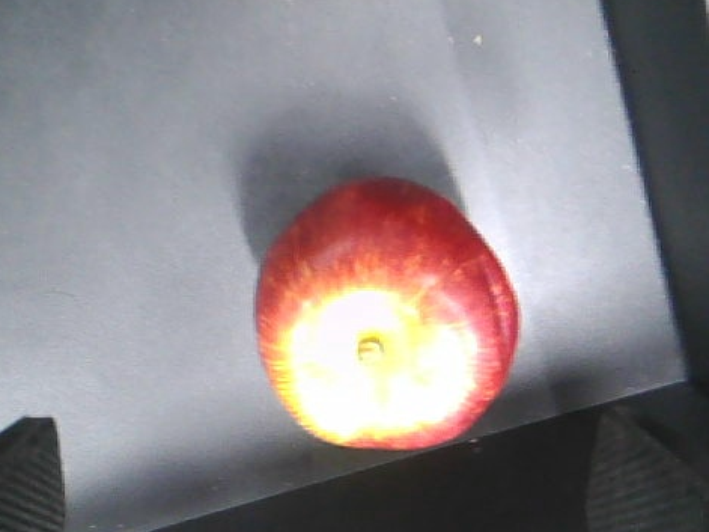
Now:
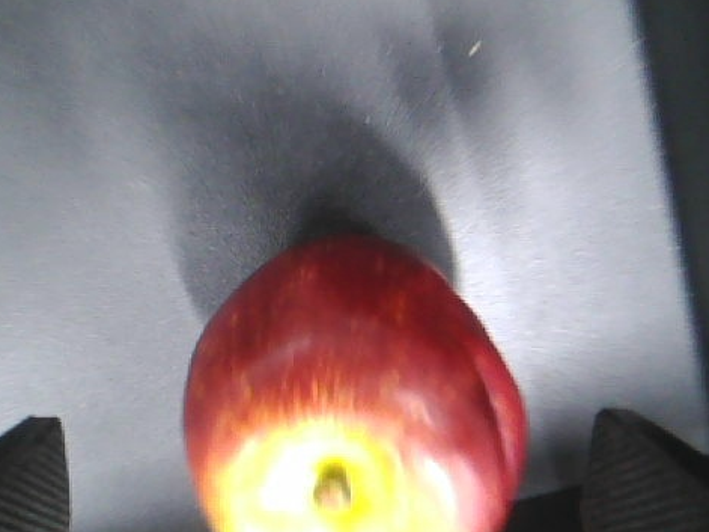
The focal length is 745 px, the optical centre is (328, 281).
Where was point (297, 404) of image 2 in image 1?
[345, 279]
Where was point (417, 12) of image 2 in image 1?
[432, 12]
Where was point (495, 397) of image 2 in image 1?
[495, 285]
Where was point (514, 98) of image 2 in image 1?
[508, 79]
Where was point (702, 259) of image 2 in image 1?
[664, 206]
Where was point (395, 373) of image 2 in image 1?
[418, 257]
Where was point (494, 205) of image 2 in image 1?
[495, 166]
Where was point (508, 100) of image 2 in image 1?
[504, 80]
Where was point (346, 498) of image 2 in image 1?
[381, 352]
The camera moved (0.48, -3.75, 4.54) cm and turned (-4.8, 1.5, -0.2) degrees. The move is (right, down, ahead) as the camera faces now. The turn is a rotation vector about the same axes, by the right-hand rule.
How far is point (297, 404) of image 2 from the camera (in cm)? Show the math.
In image 1: (345, 279)
Lens distortion: small
Corrected for the turn = (345, 279) rotated by (4.8, -1.5, 0.2) degrees = (326, 216)
Shift in y = 216 − 404 = -188 px
Pixels from centre = 216 − 281 = -65 px
Depth = (focal length × move down − pixels from centre × move ahead) / shift = (745 × (-3.75) − (-65) × 4.54) / (-188) = (-2793.75 − (-295.1)) / (-188) = -2498.65 / (-188) = 13.3 cm
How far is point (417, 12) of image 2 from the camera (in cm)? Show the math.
In image 1: (432, 12)
Lens distortion: small
Corrected for the turn = (432, 12) rotated by (4.8, -1.5, 0.2) degrees = (417, -60)
Shift in y = -60 − 12 = -72 px
Pixels from centre = -60 − 281 = -341 px
Depth = (focal length × move down − pixels from centre × move ahead) / shift = (745 × (-3.75) − (-341) × 4.54) / (-72) = (-2793.75 − (-1548.14)) / (-72) = -1245.61 / (-72) = 17.3 cm
